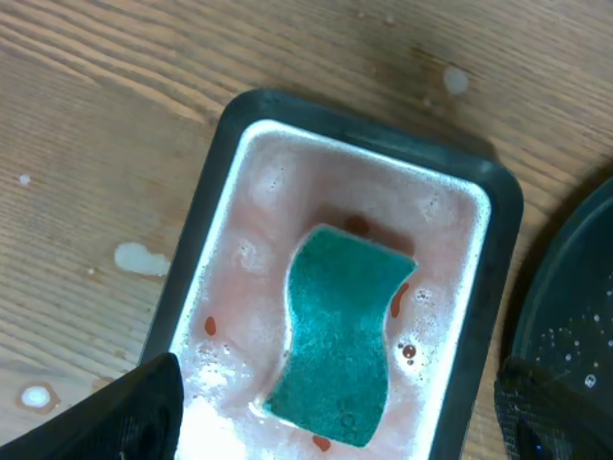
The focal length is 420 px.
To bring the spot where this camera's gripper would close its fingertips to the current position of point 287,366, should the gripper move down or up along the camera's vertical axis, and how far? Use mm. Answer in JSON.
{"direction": "down", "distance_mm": 48}

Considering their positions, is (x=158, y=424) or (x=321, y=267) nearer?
(x=158, y=424)

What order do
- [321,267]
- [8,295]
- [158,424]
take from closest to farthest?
[158,424], [321,267], [8,295]

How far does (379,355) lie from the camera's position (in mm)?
242

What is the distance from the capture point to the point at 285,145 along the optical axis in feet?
0.891

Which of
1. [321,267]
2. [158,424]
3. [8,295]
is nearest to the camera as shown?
[158,424]

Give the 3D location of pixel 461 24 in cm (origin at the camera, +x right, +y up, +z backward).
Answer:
(11.3, 14.9, -29.1)

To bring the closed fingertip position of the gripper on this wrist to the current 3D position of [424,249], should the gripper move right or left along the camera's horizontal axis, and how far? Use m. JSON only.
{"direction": "right", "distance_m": 0.070}

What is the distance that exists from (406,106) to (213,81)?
133 millimetres

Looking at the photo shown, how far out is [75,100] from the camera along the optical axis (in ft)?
0.936

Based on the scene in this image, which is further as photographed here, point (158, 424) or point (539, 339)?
point (539, 339)

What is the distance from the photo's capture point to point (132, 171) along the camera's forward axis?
281 mm

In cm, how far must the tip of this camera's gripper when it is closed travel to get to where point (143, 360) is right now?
17.0

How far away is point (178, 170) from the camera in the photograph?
0.281 metres

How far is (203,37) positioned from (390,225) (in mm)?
181

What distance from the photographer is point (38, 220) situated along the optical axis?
27.7 centimetres

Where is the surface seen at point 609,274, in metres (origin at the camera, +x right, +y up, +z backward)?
(0.209, -0.030, -0.267)

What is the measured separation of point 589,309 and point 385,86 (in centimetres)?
20.8

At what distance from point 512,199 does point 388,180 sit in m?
0.077

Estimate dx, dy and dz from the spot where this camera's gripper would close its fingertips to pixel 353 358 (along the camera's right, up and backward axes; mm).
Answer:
(21, -41, -145)

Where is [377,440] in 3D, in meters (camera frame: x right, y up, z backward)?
(0.044, -0.131, -0.255)

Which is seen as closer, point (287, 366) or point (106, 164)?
point (287, 366)

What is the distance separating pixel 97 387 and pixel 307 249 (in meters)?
0.157

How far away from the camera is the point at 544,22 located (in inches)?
11.48

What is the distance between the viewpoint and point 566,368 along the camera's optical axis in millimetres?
261

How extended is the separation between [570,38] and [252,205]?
0.263 metres

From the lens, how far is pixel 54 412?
0.871ft
